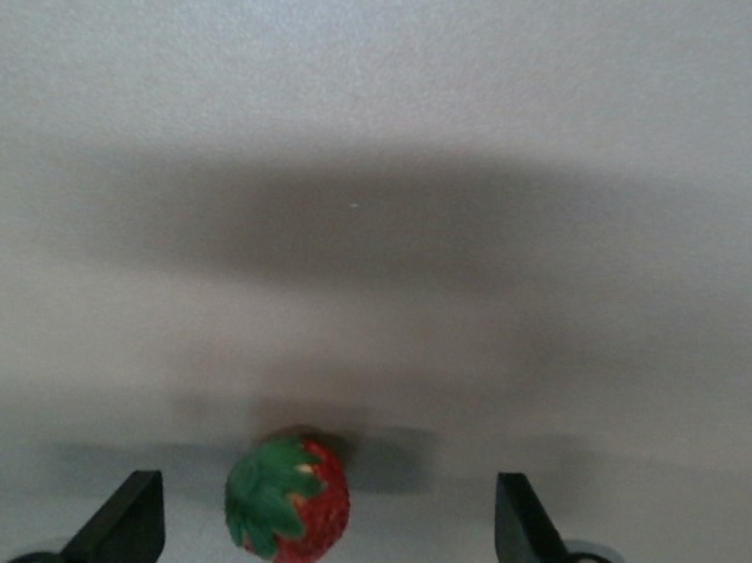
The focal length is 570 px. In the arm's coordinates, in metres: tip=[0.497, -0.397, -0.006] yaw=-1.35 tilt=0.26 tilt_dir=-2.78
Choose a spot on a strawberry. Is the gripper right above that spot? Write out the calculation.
Strawberry: pixel (285, 503)
Where the gripper would land: (330, 485)
Gap right in the picture ≈ -0.009 m
Gap up in the picture ≈ 0.013 m, after correcting for the viewing angle (in raw pixels, the point is below the landing spot)
Picture right, in the arm's axes = (cos(yaw), sin(yaw)) = (cos(-1.35), sin(-1.35)) = (0.219, -0.976)
Picture up, in the arm's axes = (-sin(yaw), cos(yaw)) = (0.976, 0.219)
Move = gap right · picture right + gap up · picture up = -0.009 · (0.219, -0.976) + 0.013 · (0.976, 0.219) = (0.011, 0.012) m
Target = tip + move = (0.497, -0.397) + (0.011, 0.012) = (0.508, -0.385) m
Distance to move = √(0.011² + 0.012²) = 0.016 m
Lined up (within 0.02 m)? 0.016 < 0.02, so yes
